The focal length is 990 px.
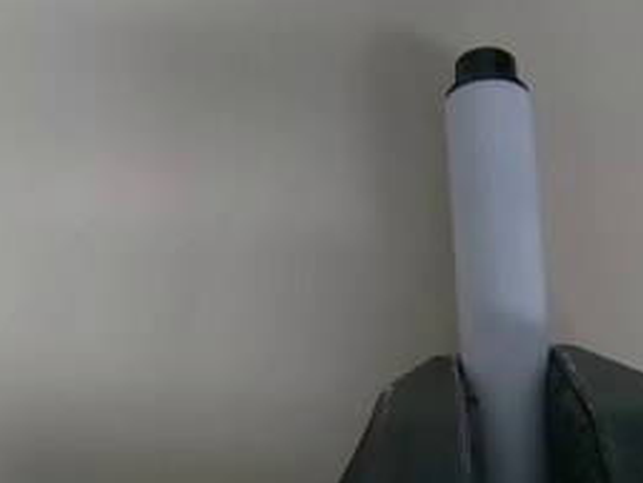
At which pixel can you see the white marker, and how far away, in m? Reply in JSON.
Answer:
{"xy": [499, 266], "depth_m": 0.092}

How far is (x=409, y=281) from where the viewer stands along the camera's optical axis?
0.10 meters

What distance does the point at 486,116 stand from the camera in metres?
0.10

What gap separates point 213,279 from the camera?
107 mm

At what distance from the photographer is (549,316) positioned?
10.1cm

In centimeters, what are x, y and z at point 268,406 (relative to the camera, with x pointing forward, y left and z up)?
(10.0, 0.5, -1.7)

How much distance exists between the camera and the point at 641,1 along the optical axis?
11.8cm

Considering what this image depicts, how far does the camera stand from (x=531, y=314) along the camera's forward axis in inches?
3.58

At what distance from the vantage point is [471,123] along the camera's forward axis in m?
0.10

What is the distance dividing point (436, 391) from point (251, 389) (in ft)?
0.09

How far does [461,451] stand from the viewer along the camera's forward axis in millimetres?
73

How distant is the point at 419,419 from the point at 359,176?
0.04 meters

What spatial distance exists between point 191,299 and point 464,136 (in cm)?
3.3

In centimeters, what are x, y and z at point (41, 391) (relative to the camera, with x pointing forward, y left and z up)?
(10.1, 2.8, -1.5)

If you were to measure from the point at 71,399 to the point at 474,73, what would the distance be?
52 mm
